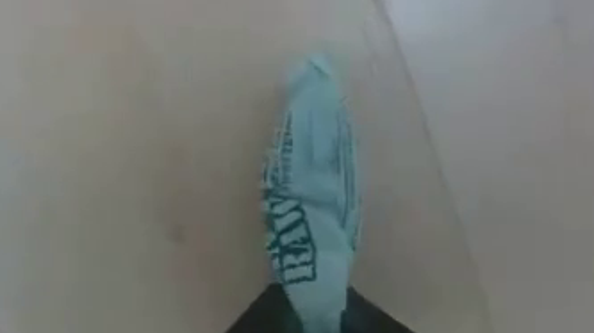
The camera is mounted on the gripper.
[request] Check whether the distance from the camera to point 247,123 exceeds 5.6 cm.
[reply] Yes
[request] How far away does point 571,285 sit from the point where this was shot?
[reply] Around 11.3 cm
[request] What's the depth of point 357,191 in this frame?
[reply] Around 10.8 cm
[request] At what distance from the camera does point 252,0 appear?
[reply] Around 10.4 cm
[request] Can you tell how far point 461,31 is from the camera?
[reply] Around 10.7 cm
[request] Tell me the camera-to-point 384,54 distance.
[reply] Around 10.6 cm
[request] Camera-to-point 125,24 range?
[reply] Around 10.2 cm
